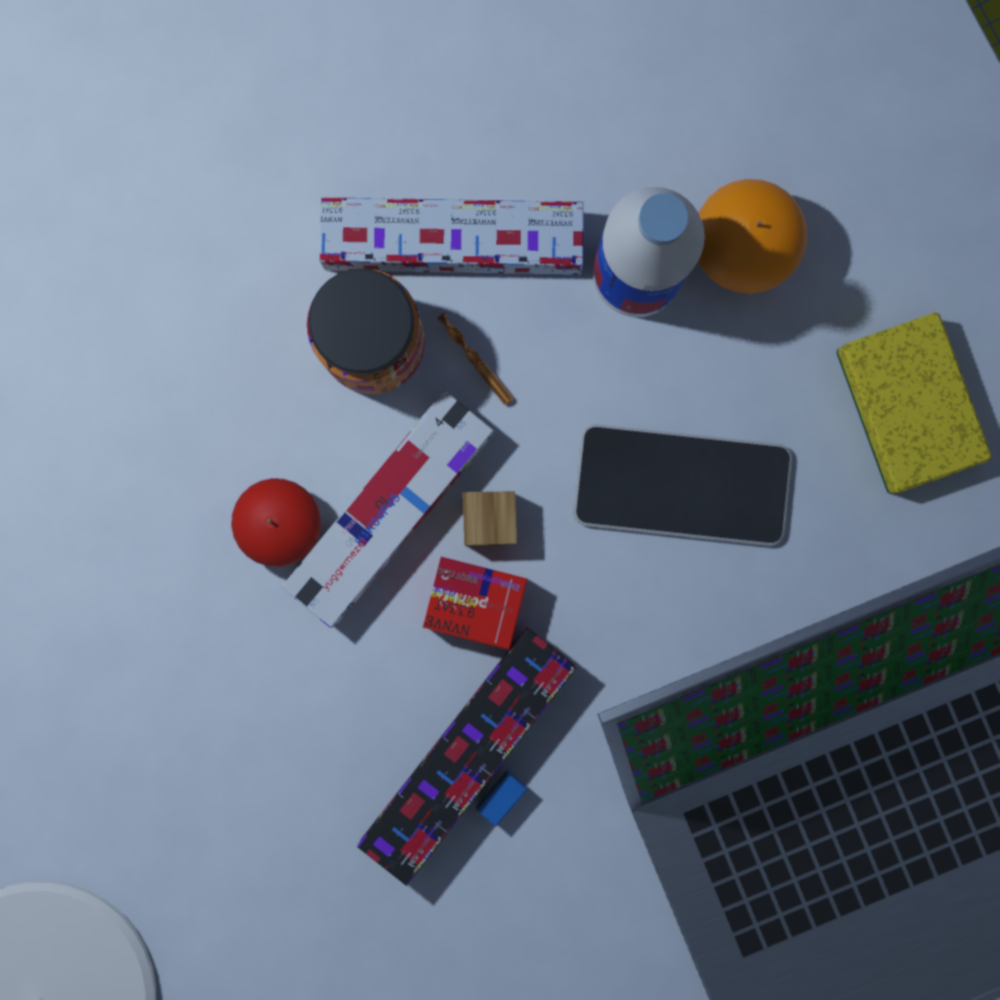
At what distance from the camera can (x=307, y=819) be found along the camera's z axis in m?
1.21

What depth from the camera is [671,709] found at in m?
1.04

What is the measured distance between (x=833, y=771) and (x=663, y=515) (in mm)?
221

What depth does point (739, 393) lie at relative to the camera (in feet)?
4.02

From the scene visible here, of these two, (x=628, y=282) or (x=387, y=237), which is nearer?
(x=628, y=282)

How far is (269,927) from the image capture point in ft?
3.96

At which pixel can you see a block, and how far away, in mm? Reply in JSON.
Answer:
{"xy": [501, 798], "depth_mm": 1191}

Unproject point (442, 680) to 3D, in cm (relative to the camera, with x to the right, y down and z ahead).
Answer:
(-4.2, 13.1, 121.6)

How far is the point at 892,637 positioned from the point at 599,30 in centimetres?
49.8

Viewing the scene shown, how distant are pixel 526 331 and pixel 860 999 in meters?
0.54

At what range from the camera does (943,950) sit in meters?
1.20

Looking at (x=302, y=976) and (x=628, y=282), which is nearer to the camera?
(x=628, y=282)

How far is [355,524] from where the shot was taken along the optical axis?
1.19 m

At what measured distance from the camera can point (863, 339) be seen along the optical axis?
3.935ft

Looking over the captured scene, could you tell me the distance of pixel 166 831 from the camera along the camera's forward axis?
47.68 inches

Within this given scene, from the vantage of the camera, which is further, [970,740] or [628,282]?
[970,740]

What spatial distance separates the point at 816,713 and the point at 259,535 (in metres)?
0.41

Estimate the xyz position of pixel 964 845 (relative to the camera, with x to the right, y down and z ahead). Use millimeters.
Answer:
(334, 248, 1199)
